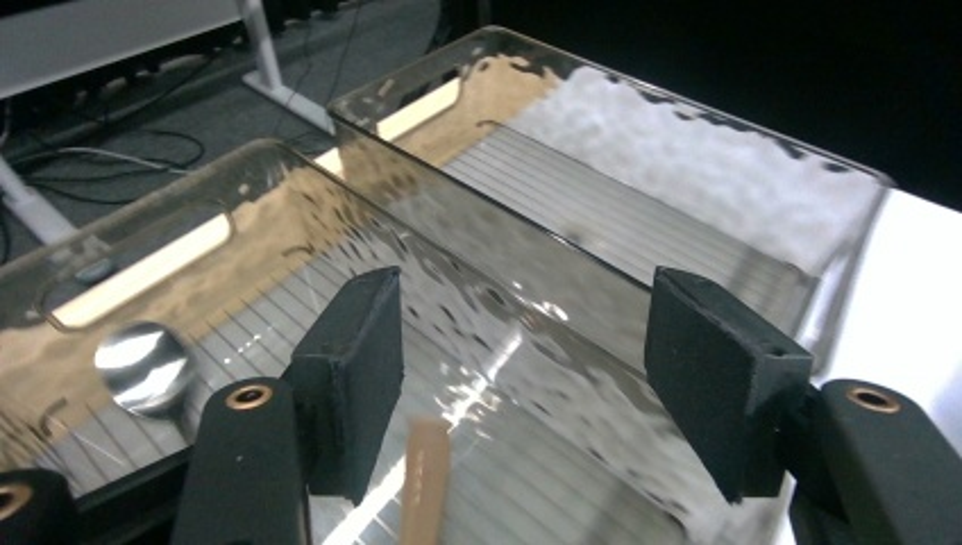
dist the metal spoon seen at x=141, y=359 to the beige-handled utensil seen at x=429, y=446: 5.3 inches.
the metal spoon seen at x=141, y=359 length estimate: 1.9 inches.
